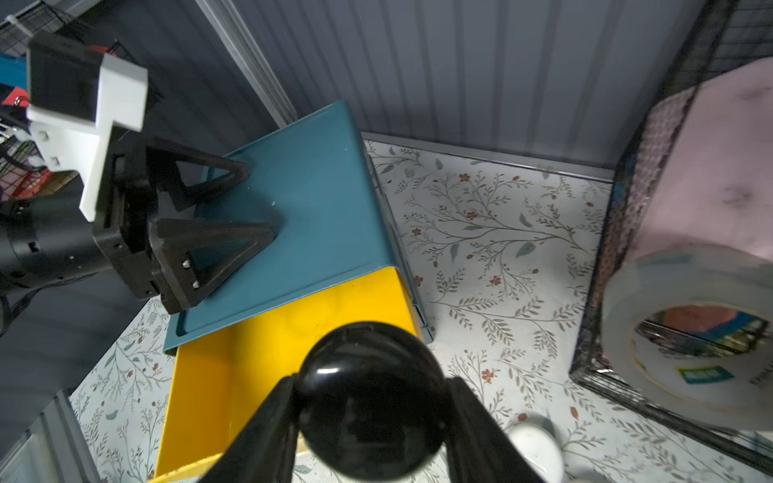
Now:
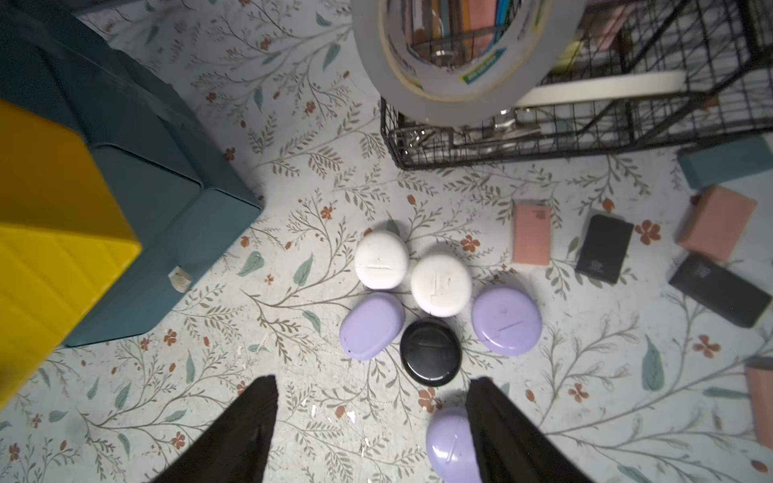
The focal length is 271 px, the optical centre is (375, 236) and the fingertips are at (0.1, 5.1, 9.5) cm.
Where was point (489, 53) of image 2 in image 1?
[708, 362]
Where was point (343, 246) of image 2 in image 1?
[495, 414]
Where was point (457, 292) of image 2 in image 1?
out of view
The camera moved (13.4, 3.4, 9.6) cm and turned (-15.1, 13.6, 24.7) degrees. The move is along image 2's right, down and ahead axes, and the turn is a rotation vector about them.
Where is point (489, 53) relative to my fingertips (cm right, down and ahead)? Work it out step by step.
Match in image 1: (708, 362)
Lens distortion: small, but non-square pixels can throw off triangulation
Depth ~ 17.4 cm
Right of the camera ~ 7.4 cm
Down from the camera ~ -11.0 cm
Offset = (right, down, depth) - fingertips = (7.4, -11.0, 17.4) - (0.1, 5.1, 9.5) = (7.3, -16.1, 7.9) cm
Between the fingers? no
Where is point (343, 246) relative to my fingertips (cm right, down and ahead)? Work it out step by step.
Match in image 1: (495, 414)
Lens distortion: small
With the camera's turn undone = (495, 414) rotated by (15.1, -13.6, -24.7) degrees = (455, 276)
Parallax in x = 455 - 343 = 112 px
Pixels from centre = 455 - 375 = 80 px
Depth = (focal length * move right - pixels from centre * move ahead) / parallax = (271 * 13.4 - 80 * 9.6) / 112 = (3631.4 - 768) / 112 = 2863.4 / 112 = 25.6 cm
Right of the camera = (x - centre x) * depth / focal length = (343 - 375) * 25.6 / 271 = -3.0 cm
Down from the camera = (y - centre y) * depth / focal length = (246 - 236) * 25.6 / 271 = 0.9 cm
Offset = (right, down, depth) - fingertips = (-3.0, 0.9, 25.6) - (0.1, 5.1, 9.5) = (-3.1, -4.2, 16.1) cm
Between the fingers? no
